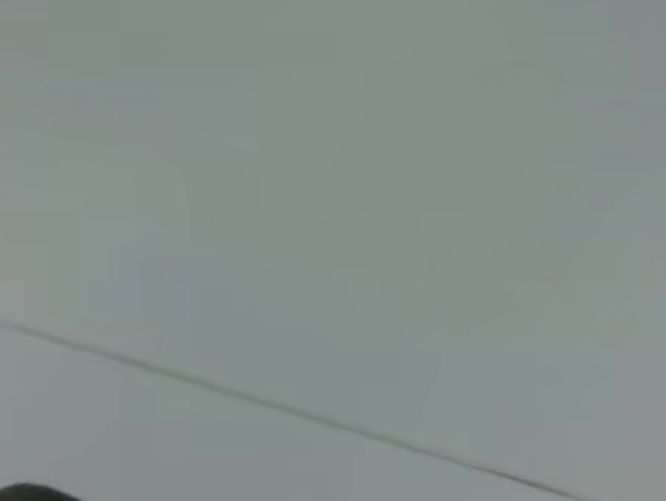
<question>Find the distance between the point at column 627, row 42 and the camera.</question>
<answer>68.3 cm.</answer>
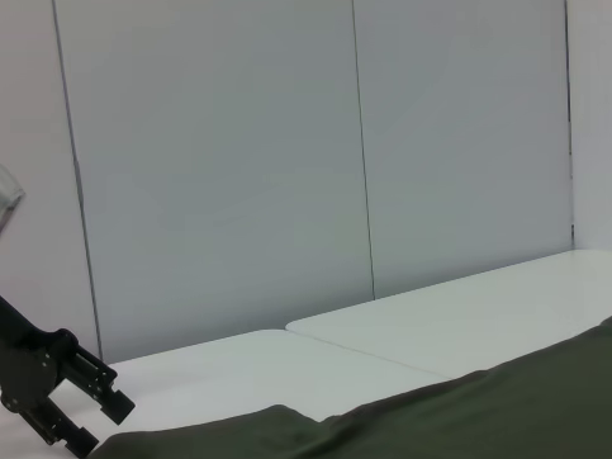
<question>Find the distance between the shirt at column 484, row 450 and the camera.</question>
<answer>53.4 cm.</answer>
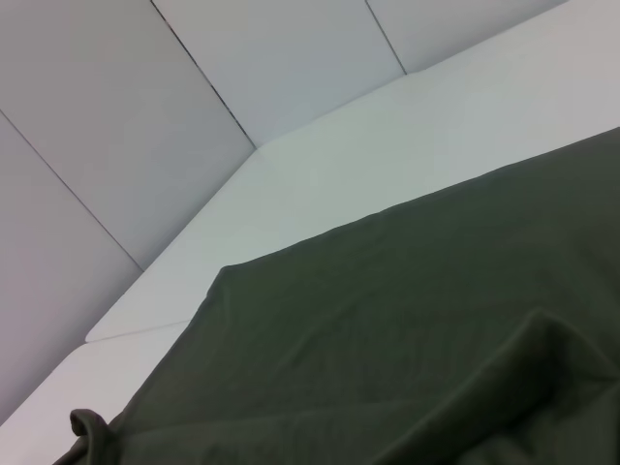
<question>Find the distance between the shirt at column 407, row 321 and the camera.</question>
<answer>44.8 cm.</answer>
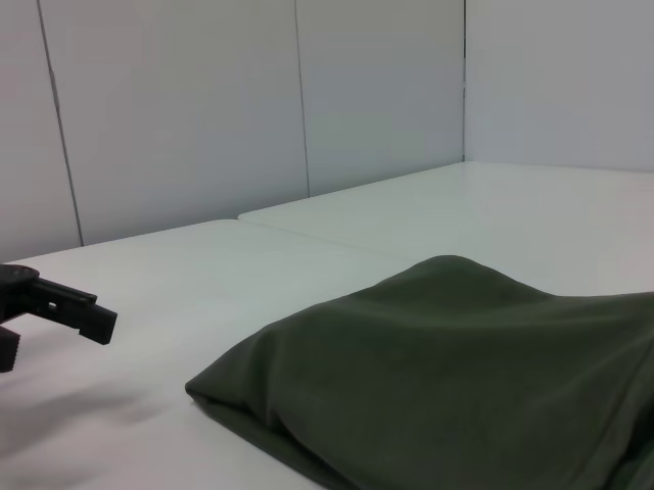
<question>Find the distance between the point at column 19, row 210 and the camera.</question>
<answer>82.3 cm.</answer>
